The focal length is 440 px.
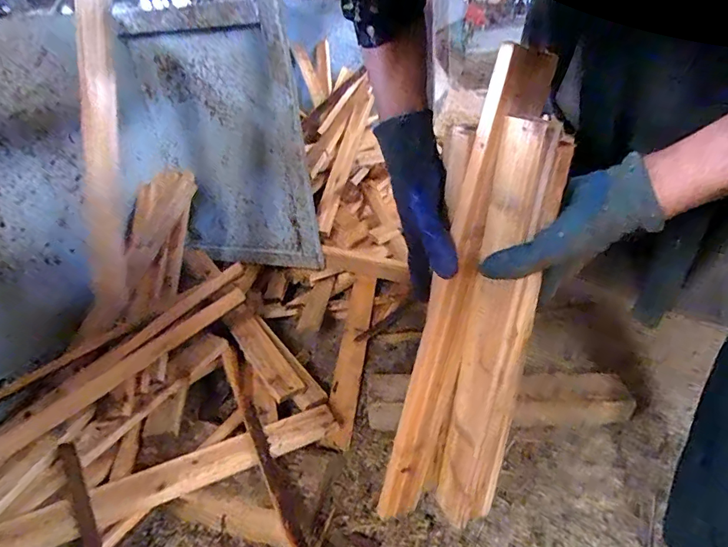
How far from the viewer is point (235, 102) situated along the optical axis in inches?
33.75

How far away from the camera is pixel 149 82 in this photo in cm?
87.7

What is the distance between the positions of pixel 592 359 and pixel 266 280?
0.735 m

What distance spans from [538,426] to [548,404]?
4.1cm

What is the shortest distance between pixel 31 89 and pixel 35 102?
0.019 m

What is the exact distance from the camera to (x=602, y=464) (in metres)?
0.705

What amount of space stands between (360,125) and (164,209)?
54.7 centimetres

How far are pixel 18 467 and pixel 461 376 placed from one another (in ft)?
2.045

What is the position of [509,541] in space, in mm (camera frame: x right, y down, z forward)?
(204, 376, 620)

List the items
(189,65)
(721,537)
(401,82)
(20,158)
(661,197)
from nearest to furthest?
(661,197)
(401,82)
(721,537)
(20,158)
(189,65)

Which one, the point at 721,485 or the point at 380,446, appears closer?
the point at 721,485

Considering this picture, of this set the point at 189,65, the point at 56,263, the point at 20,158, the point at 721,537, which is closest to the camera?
the point at 721,537

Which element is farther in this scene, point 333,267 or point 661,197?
point 333,267

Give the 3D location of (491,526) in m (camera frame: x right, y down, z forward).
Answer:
(0.184, 0.365, 0.638)

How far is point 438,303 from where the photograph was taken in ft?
1.464

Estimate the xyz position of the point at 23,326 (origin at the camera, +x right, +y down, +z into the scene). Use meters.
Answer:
(-0.539, 0.084, 0.700)

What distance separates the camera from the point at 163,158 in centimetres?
93.1

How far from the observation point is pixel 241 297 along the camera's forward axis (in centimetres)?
79.5

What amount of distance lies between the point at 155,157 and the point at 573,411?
3.090ft

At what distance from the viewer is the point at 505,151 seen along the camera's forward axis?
1.235 feet

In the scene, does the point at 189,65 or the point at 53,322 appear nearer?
the point at 53,322

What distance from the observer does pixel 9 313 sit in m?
0.675

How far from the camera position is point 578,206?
1.218 feet
